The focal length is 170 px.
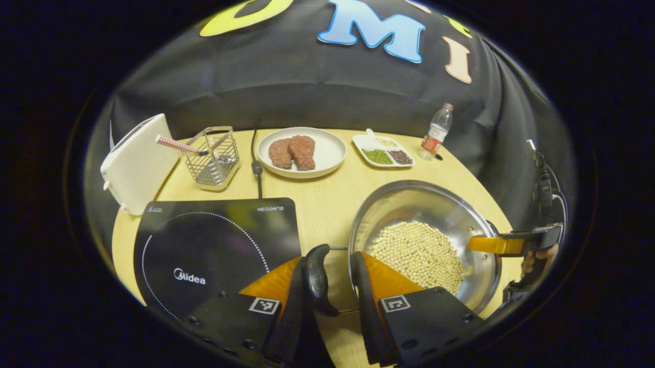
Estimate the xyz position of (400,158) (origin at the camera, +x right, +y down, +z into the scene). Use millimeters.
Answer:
(206, -93, 422)

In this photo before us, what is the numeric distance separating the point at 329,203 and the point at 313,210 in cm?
3.4

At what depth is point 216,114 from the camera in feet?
1.28

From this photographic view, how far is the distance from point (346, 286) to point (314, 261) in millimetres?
99

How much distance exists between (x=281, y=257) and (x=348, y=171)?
266 mm

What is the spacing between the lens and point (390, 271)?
0.10m

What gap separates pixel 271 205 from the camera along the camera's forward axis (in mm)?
211

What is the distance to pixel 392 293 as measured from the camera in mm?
74

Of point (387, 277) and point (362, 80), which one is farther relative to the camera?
point (362, 80)

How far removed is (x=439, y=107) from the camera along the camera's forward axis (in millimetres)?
481

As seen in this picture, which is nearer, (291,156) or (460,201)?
(460,201)

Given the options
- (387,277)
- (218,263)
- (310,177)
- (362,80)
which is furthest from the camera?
(362,80)

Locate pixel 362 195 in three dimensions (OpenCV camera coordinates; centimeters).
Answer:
(6.8, 1.8, 32.0)

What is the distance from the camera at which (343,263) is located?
0.643ft

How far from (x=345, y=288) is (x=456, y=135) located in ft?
2.86

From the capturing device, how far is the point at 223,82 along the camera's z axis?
0.31m

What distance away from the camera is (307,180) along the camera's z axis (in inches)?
13.07

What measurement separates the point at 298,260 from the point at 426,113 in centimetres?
69.7

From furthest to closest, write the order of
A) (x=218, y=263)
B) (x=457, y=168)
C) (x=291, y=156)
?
(x=457, y=168), (x=291, y=156), (x=218, y=263)

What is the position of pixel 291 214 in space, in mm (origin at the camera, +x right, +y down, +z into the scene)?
(-46, 40, 205)

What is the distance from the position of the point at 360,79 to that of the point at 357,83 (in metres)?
0.02

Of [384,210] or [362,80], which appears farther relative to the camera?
[362,80]

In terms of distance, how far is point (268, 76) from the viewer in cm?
34.4
